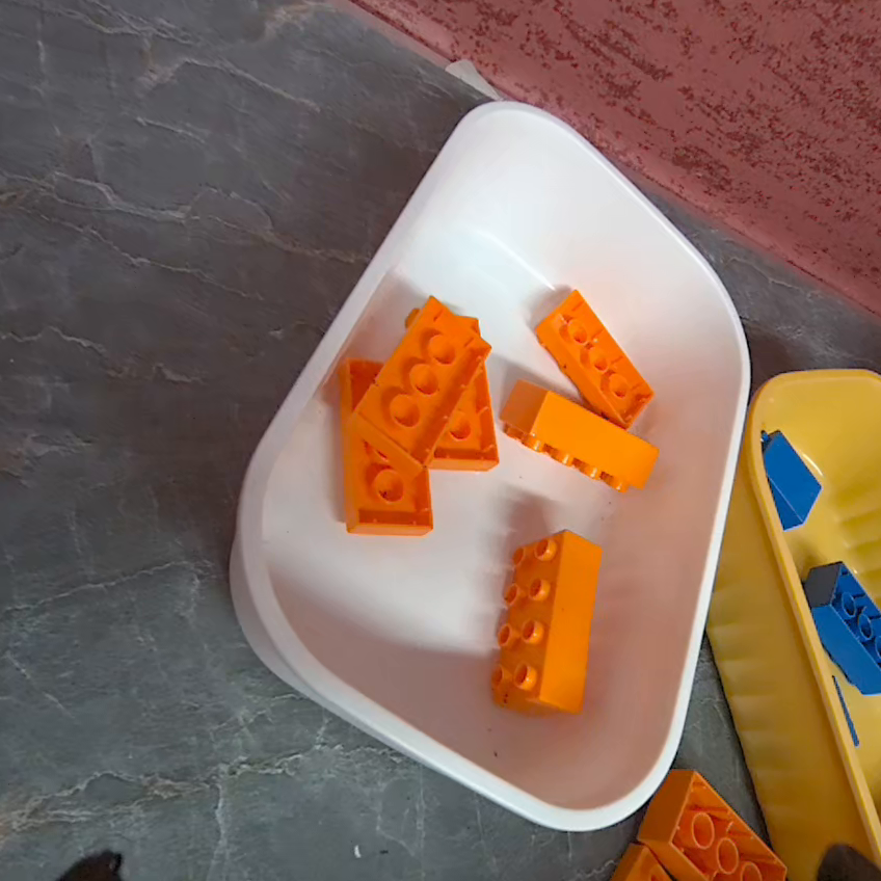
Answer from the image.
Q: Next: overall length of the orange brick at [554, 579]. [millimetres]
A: 65
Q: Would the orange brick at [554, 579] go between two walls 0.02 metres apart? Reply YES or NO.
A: NO
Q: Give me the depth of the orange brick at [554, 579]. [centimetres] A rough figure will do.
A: 27
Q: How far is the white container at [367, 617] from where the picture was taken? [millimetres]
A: 259
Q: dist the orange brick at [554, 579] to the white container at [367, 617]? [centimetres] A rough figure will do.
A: 7
